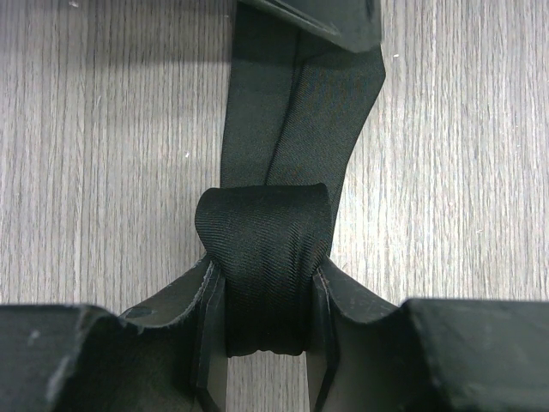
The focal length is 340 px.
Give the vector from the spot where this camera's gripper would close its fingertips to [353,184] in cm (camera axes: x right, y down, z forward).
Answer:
(4.0, -2.9, 0.8)

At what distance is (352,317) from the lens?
0.066 m

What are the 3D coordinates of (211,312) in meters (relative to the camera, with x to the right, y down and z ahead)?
(-0.018, 0.029, 0.093)

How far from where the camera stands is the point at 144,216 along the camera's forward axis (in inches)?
6.10

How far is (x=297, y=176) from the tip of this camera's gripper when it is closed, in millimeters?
35

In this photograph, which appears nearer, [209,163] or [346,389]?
[346,389]

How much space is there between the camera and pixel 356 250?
0.156 m

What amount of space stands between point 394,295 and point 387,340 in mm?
120

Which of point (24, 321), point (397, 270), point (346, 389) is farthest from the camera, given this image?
point (397, 270)

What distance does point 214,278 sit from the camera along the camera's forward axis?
103 mm

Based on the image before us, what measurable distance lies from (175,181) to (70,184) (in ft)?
0.160

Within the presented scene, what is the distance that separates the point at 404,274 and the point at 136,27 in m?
0.172

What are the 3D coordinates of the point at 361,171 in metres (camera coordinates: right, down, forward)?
(0.040, -0.017, 0.158)

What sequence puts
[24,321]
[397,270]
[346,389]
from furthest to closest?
[397,270]
[346,389]
[24,321]

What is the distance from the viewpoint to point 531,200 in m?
0.159

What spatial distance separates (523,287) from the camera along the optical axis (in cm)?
15.6

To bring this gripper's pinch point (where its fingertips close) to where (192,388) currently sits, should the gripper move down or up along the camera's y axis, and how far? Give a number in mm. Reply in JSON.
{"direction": "down", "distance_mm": 22}

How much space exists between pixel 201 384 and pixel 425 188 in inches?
5.03

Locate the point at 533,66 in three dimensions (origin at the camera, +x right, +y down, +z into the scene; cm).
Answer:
(12.5, -6.9, 16.2)

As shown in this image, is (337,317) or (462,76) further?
(462,76)

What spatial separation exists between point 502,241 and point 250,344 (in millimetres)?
126

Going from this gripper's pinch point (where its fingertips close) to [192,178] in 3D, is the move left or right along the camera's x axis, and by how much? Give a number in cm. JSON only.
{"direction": "left", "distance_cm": 3.5}

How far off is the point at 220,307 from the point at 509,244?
13.8 centimetres

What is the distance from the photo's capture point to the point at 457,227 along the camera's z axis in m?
0.157

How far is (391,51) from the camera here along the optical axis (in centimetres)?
16.1

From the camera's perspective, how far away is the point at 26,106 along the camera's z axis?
0.514ft
